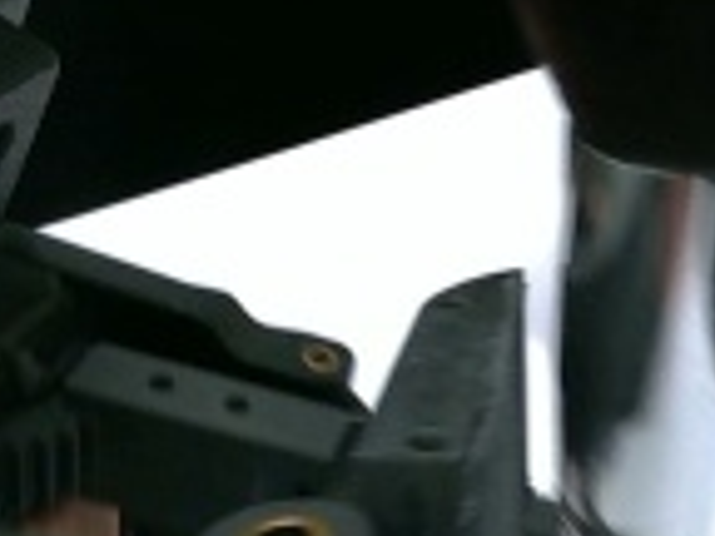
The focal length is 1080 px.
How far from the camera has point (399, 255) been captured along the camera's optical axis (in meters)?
0.397

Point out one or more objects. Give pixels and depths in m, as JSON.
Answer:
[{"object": "silver ferrule", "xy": [643, 369], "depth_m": 0.100}]

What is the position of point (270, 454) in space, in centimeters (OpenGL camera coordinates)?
(-1.0, -2.4, -14.4)

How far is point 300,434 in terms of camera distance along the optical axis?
5.75 inches

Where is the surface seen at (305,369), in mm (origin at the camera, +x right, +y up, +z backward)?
(-7, -15, -160)

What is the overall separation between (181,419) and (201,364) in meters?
0.019

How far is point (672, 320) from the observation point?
96mm

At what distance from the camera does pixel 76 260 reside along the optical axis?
16.5 cm

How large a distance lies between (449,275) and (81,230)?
150 millimetres

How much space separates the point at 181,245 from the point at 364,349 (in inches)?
4.09

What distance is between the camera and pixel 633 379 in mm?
101

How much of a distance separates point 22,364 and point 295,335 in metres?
0.040

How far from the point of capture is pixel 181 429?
145mm

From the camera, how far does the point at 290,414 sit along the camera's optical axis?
0.149 meters

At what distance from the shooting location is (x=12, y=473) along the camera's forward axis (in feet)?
0.453
